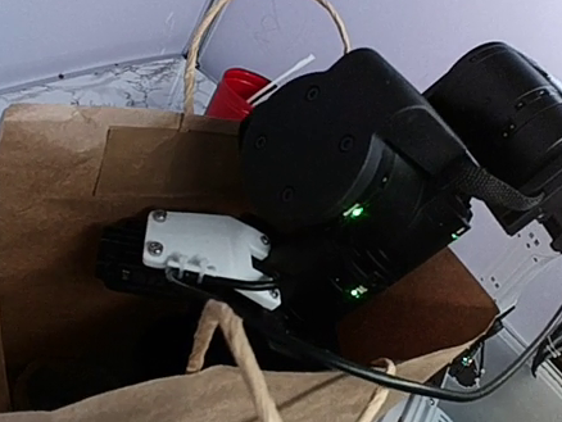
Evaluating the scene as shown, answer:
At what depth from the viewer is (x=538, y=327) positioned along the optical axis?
74.6 cm

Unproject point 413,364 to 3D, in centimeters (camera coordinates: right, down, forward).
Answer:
(6.1, 7.0, 18.3)

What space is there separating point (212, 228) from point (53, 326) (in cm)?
16.1

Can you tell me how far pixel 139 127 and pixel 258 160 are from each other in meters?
0.071

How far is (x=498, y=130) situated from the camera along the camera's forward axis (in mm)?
178

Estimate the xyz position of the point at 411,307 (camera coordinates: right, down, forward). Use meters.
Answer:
(0.088, 0.064, 0.277)

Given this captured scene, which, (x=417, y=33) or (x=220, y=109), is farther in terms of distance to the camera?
(x=417, y=33)

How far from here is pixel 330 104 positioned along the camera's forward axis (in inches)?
5.76

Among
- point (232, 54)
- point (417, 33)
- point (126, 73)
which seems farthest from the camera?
point (232, 54)

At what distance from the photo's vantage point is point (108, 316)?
300 millimetres

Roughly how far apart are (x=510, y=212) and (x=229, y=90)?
46.4cm

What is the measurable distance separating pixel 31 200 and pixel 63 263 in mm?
55

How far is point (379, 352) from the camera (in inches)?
11.35

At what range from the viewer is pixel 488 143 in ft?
0.597

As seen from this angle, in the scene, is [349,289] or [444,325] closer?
[349,289]

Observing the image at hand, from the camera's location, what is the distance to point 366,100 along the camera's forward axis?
0.139m

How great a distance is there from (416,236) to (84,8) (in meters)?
0.681

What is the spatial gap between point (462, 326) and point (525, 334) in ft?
2.182

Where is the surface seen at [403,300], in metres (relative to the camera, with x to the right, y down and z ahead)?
(0.083, 0.060, 0.281)

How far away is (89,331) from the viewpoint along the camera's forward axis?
0.307 meters

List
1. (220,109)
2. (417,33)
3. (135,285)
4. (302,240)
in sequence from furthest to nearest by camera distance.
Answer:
(417,33) → (220,109) → (302,240) → (135,285)

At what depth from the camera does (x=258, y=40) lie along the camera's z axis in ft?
2.880

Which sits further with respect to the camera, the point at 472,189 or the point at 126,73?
the point at 126,73
